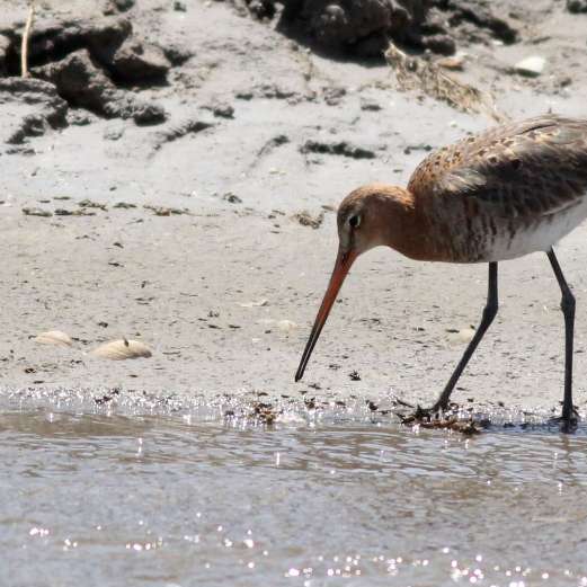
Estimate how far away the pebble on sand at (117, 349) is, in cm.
1318.7
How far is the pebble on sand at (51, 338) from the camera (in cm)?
1331.2
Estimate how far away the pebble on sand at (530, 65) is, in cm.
1998.4
